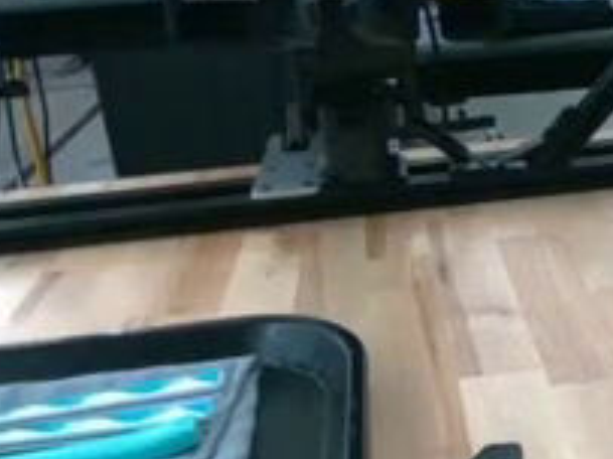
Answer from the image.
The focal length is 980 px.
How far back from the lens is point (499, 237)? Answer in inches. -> About 25.9 in.
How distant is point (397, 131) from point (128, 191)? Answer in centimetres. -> About 21.2 cm.
